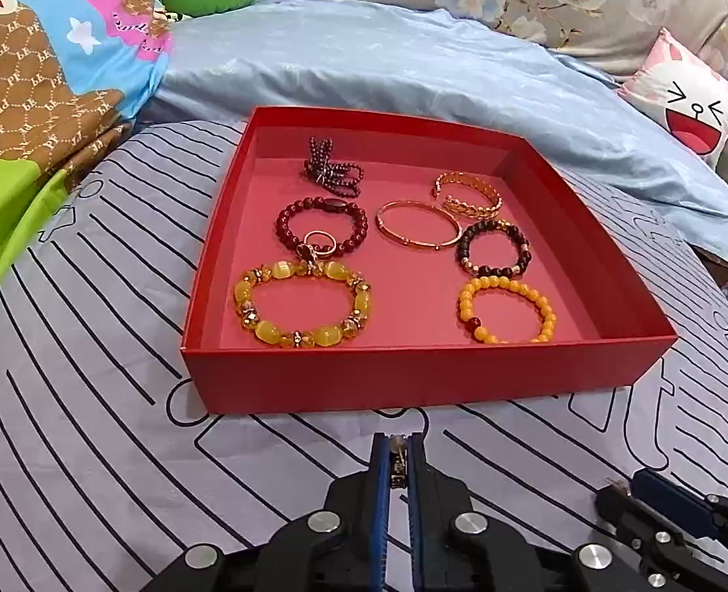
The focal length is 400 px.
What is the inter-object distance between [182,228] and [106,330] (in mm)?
92

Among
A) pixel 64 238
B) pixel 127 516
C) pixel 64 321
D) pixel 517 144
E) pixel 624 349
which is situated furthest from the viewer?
pixel 517 144

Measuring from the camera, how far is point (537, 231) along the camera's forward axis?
0.995ft

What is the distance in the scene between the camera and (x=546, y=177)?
0.977ft

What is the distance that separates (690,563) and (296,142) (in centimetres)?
36.8

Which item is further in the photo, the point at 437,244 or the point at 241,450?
the point at 437,244

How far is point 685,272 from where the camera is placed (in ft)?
1.051

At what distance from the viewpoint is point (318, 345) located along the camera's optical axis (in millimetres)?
194

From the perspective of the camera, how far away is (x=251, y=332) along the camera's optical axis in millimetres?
197

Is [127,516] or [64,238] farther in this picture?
[64,238]

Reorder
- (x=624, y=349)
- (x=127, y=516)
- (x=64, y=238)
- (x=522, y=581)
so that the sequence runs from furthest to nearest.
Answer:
(x=64, y=238) → (x=624, y=349) → (x=127, y=516) → (x=522, y=581)

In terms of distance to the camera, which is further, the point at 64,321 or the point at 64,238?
the point at 64,238

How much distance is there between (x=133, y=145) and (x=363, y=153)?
0.229m

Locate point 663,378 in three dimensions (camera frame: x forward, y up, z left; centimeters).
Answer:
(21.5, -5.2, -20.6)

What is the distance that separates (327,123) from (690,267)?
1.321 ft

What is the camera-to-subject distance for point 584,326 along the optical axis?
234 mm

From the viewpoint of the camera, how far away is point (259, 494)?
0.144 m

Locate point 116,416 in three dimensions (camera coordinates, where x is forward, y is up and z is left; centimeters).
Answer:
(15.6, -5.2, 11.8)

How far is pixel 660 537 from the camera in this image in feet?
0.336

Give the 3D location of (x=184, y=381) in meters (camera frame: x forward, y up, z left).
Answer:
(0.175, -0.039, 0.087)

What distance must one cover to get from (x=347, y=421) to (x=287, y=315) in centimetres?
6.7

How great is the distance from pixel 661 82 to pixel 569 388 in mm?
1197

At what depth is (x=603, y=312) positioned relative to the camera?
22.9 cm
